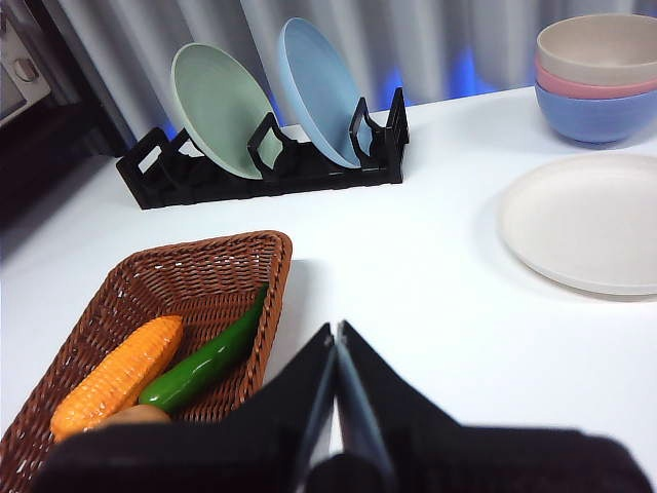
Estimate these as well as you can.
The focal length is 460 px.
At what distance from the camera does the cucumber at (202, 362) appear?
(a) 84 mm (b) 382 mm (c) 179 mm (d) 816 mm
b

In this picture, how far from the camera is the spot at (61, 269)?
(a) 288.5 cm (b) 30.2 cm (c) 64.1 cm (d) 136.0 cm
c

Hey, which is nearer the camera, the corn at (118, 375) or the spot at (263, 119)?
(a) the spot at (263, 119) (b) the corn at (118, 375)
b

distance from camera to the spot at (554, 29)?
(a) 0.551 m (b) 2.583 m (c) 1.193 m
a

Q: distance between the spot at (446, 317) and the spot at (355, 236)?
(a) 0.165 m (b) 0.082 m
a

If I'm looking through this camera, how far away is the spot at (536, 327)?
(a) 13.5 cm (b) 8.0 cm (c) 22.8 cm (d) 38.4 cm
d

